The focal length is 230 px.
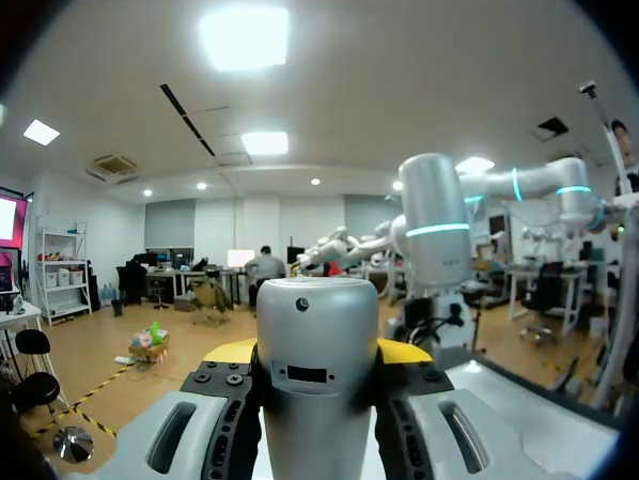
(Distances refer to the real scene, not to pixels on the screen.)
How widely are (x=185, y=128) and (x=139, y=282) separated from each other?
3656 mm

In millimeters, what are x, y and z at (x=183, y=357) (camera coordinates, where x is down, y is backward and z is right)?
(1248, -1864, -1464)

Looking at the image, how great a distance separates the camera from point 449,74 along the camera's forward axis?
4.509 feet

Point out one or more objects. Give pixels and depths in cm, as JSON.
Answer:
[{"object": "probe", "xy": [316, 430], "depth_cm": 6.4}]

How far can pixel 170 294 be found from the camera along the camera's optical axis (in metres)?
4.083

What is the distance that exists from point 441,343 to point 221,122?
112.82 inches

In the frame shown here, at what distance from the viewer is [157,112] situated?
1.718m

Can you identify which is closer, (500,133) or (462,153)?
(500,133)

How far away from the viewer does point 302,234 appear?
4.716 meters

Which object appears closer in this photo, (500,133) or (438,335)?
(438,335)

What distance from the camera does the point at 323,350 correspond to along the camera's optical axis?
0.069 meters

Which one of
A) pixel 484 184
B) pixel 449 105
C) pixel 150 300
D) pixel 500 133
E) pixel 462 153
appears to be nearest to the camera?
pixel 484 184

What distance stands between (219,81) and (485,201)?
2.204 metres

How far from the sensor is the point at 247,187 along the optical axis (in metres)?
4.480

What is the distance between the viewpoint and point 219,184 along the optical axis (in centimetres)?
410.7

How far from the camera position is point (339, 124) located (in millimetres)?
2538

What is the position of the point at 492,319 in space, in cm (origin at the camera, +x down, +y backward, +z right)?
(117.4, -251.9, 258.9)

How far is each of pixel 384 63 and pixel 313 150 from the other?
1.921 meters
